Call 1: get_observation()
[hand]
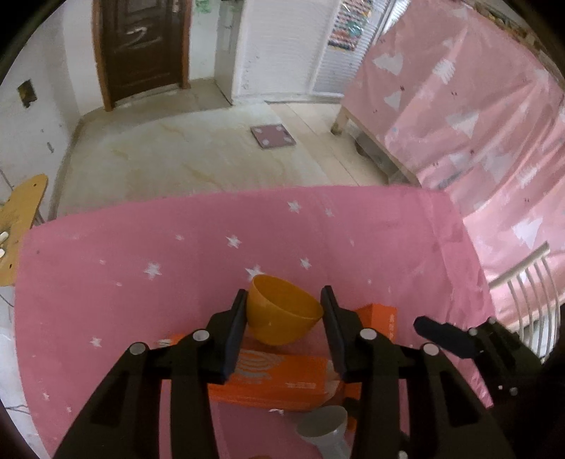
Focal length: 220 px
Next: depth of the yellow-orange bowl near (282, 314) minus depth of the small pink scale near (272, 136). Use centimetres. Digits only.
-130.1
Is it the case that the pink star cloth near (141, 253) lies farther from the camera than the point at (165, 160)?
no
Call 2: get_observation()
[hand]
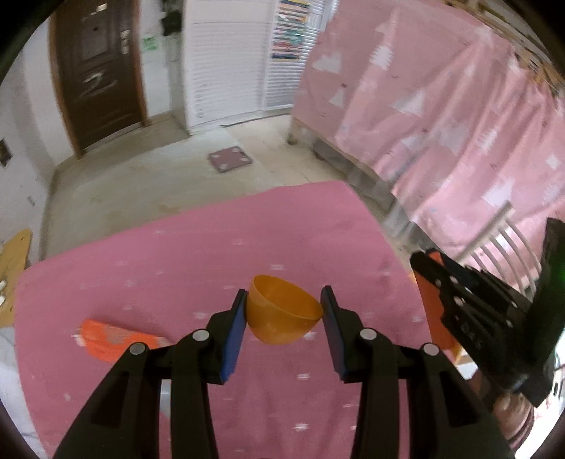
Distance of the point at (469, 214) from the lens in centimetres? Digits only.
88.3
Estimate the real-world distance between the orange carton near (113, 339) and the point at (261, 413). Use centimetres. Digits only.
14.9
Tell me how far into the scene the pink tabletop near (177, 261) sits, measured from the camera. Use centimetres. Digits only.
21.3
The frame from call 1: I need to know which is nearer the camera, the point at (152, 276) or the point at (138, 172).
point at (152, 276)
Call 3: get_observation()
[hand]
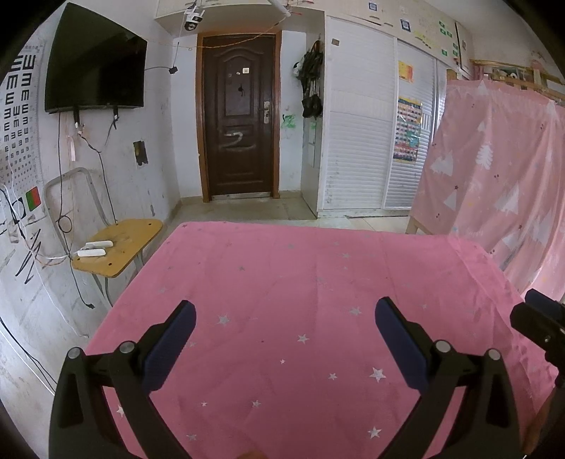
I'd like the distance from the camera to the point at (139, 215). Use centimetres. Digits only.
132.8
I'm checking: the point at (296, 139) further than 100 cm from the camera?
yes
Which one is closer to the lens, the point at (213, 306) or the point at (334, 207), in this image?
point at (213, 306)
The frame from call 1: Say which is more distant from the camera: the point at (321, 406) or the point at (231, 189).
point at (231, 189)
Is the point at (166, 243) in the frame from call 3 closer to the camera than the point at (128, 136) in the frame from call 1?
yes
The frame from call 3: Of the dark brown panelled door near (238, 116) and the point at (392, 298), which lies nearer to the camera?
point at (392, 298)
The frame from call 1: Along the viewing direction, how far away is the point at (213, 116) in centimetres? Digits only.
141.4
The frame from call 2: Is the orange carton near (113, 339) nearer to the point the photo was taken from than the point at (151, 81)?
yes
